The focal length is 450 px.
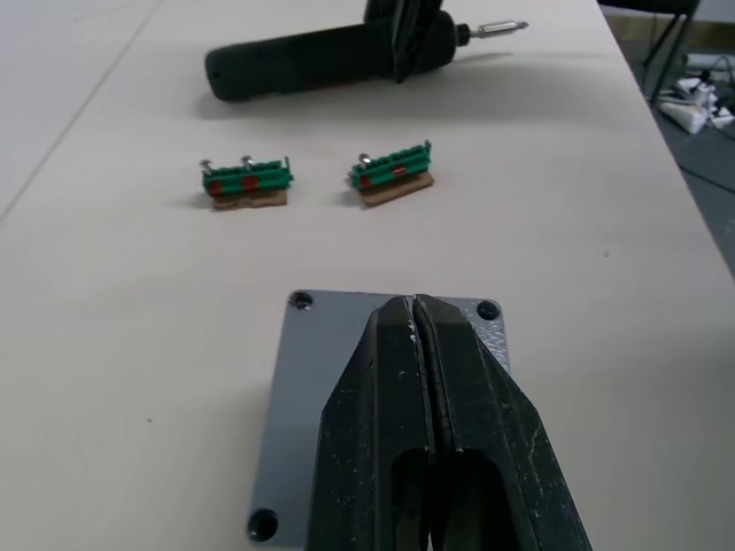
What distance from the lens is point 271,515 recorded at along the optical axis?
114 millimetres

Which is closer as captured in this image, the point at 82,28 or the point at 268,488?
the point at 268,488

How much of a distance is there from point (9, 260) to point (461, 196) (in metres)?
0.242

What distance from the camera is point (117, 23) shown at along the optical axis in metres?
0.393

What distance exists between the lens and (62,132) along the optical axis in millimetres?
295

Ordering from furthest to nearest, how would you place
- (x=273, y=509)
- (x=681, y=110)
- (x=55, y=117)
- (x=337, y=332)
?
(x=681, y=110) → (x=55, y=117) → (x=337, y=332) → (x=273, y=509)

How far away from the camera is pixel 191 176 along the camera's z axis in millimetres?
269

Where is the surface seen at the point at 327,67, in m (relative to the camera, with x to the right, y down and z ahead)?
(-0.028, -0.141, 0.305)

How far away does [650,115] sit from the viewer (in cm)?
31.8

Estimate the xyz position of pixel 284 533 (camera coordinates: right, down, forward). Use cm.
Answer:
(-2.1, 6.4, 11.0)

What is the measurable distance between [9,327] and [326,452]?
0.214 meters

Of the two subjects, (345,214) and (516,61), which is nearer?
(345,214)

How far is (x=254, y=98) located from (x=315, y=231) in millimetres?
136

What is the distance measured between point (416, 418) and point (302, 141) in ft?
0.833

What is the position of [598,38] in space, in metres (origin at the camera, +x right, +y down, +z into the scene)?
(0.194, -0.199, 0.376)

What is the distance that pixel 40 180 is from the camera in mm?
266

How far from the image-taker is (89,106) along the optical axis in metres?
0.314

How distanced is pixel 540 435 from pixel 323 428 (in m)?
0.030

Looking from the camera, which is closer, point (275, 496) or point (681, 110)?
point (275, 496)

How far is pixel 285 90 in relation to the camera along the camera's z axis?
1.034 ft

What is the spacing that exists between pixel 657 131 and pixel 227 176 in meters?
0.283

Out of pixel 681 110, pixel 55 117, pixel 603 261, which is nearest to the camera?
pixel 603 261

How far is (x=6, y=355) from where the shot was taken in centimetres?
19.4
